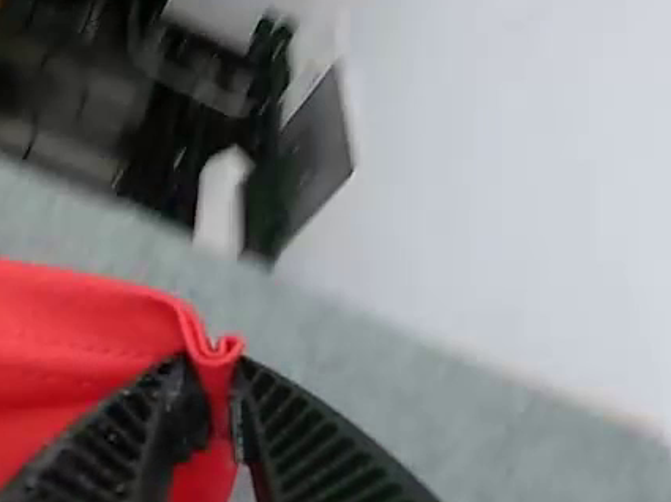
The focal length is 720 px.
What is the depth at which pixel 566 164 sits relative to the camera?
2.282 feet

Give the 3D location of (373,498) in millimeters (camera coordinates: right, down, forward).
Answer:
(5, 33, 95)

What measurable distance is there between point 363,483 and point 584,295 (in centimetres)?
57.6

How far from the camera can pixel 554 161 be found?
2.320 ft

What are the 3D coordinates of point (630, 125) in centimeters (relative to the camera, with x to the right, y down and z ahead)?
(25.3, -10.8, 65.4)

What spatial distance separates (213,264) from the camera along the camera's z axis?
39.6 cm

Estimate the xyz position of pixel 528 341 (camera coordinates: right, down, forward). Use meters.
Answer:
(0.171, 0.082, 0.661)

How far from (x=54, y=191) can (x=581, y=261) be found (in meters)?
0.456

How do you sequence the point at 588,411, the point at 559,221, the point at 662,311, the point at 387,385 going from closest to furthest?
the point at 387,385, the point at 588,411, the point at 662,311, the point at 559,221

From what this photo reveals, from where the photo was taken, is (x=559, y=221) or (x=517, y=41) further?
(x=517, y=41)

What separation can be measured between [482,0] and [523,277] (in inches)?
14.43

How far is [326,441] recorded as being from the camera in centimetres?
10.5

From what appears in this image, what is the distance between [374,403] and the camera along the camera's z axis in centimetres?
39.4

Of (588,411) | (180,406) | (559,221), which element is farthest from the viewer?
(559,221)

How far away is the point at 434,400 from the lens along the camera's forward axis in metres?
0.417

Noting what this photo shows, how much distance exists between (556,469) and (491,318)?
28.0 centimetres

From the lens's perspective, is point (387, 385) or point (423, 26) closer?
point (387, 385)

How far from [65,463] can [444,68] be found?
85.2 centimetres

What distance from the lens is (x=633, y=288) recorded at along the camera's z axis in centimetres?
60.2

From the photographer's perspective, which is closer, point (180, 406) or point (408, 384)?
point (180, 406)

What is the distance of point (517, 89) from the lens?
777 mm

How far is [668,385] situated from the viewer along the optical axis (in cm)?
55.2

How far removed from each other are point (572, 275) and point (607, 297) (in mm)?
40
